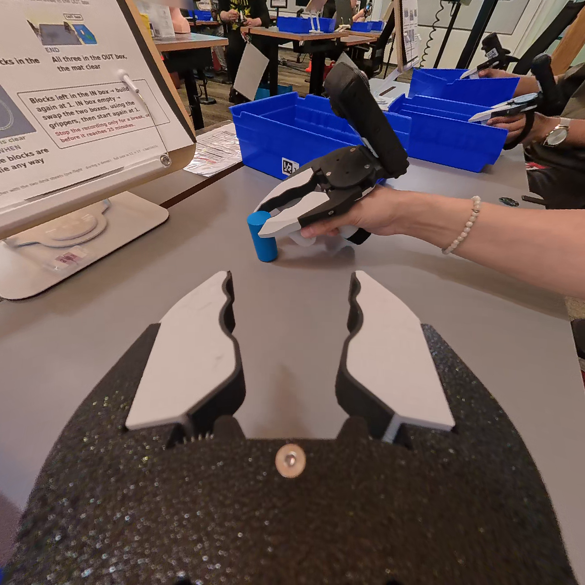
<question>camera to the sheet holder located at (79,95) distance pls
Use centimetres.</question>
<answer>24.6 centimetres</answer>
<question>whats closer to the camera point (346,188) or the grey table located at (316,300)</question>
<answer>point (346,188)</answer>
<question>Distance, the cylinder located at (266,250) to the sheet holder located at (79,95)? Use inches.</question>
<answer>9.5 inches</answer>
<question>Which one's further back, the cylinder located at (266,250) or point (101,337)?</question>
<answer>the cylinder located at (266,250)</answer>
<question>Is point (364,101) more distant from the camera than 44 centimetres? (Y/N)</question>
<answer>N</answer>
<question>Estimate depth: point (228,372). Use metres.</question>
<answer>0.071 metres</answer>
